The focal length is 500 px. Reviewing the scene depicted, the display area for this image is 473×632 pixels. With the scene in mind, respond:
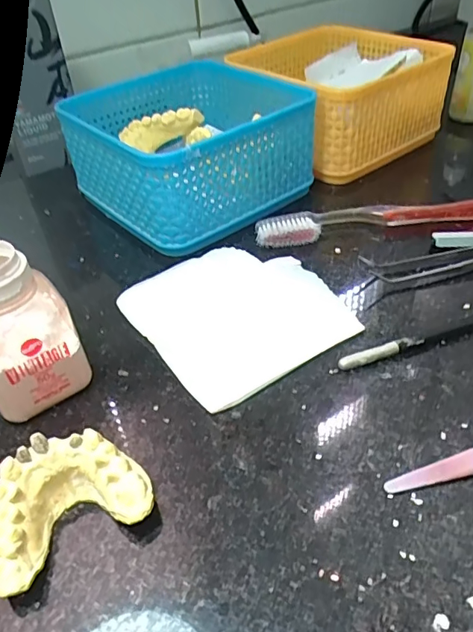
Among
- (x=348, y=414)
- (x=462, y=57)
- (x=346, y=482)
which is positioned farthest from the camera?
(x=462, y=57)

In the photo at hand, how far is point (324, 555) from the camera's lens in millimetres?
166

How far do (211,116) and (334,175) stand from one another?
0.389ft

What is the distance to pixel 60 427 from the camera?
0.697 ft

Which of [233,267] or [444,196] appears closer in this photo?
[233,267]

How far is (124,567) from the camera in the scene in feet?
0.55

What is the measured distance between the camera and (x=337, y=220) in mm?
309

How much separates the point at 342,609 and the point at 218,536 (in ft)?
0.15

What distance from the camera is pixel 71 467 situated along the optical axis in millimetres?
179

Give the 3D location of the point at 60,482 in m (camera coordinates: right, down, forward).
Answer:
(-0.063, 0.060, 0.181)

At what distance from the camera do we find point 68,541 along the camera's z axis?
0.17 m

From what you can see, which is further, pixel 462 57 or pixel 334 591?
pixel 462 57

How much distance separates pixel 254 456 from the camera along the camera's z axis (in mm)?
196

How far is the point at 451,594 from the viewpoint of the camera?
0.15 meters

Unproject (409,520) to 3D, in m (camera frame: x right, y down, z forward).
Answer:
(0.060, 0.070, 0.173)

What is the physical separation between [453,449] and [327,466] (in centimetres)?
4.9

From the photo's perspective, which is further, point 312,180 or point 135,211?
point 312,180

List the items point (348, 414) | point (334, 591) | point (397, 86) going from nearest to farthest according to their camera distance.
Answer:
point (334, 591) → point (348, 414) → point (397, 86)

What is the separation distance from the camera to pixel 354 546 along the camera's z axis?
0.17 metres

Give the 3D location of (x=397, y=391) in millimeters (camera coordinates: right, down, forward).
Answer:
(68, 32, 213)

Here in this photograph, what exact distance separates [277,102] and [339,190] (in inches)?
2.88

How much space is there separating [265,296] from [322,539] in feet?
0.51
